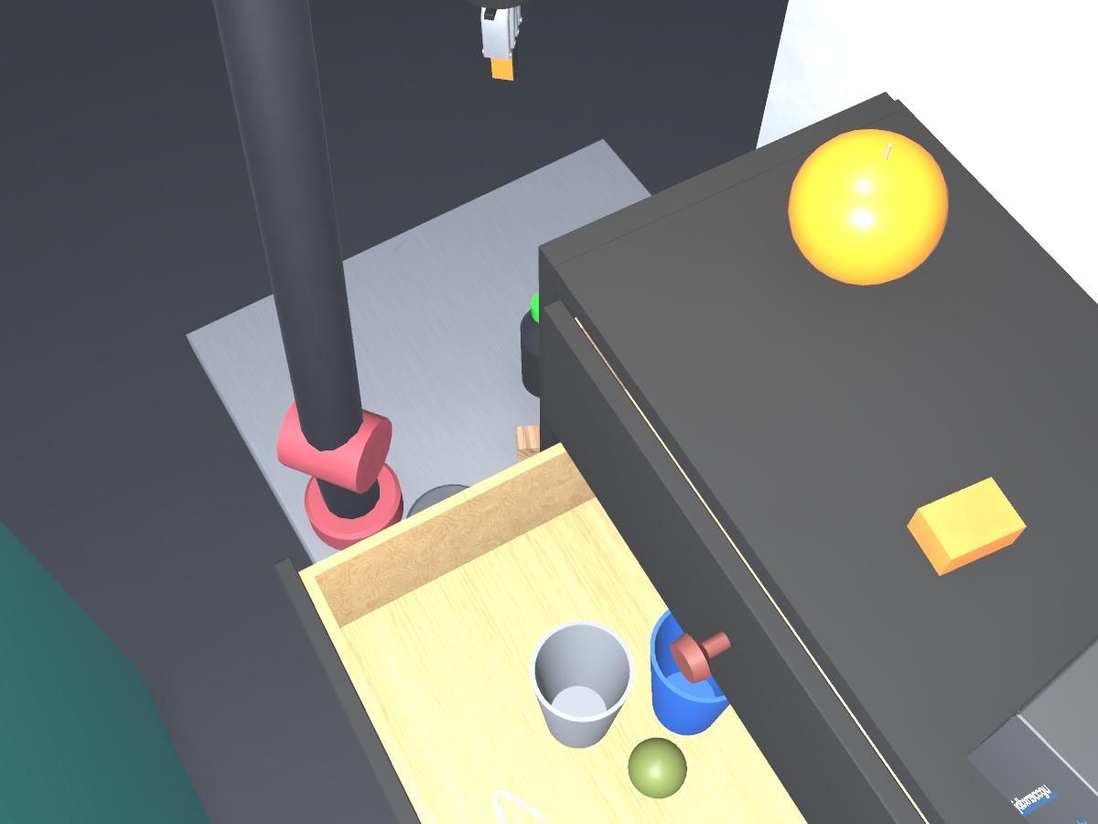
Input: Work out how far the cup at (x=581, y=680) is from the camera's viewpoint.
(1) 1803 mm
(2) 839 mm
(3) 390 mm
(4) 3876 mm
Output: 2
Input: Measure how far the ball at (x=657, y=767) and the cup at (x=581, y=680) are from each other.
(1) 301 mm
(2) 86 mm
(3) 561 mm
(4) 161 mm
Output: 2
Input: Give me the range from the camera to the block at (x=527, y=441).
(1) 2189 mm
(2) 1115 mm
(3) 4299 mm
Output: 2
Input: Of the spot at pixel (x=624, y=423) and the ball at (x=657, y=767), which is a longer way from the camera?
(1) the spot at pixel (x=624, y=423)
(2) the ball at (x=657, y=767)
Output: 2
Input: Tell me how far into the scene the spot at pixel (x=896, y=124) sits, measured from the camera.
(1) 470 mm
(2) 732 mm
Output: 2
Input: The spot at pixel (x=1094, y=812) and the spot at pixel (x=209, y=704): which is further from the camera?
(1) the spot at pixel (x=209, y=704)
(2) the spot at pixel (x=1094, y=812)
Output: 1
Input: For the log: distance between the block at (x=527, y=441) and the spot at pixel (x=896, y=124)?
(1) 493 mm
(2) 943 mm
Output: 1
